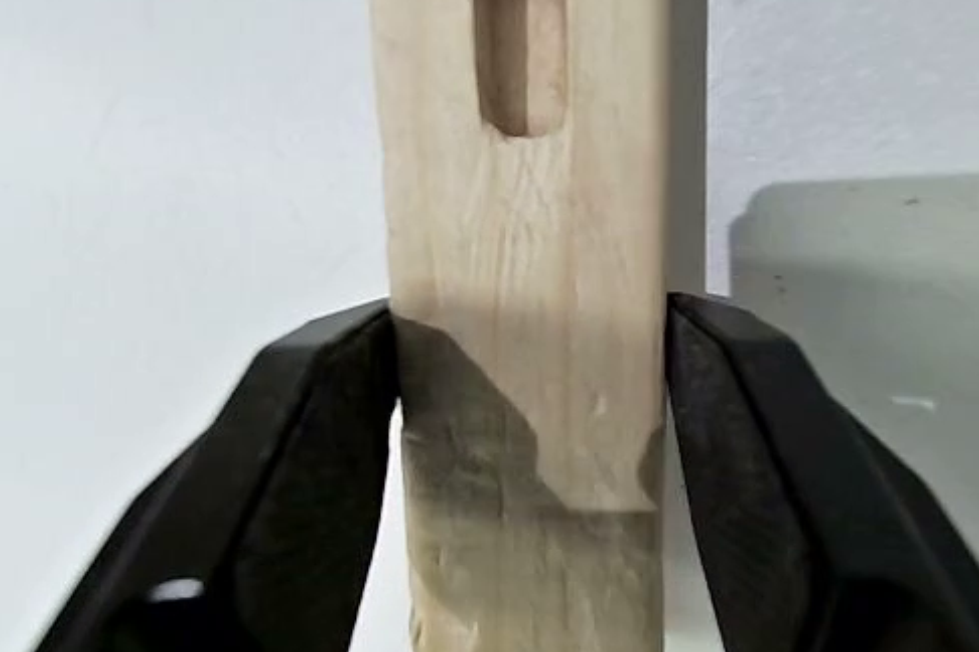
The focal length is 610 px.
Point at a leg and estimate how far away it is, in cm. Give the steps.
Location: (526, 176)
Opposite edges: (389, 275), (663, 275)
Span in pixels = 663 − 389 = 274 px
Real span ≈ 3.9 cm
Distance = focal length × real span ÷ span in pixels = 610 × 3.9 ÷ 274 = 8.7 cm
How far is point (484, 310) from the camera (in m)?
0.087
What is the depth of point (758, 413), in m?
0.063
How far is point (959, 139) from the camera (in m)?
0.092
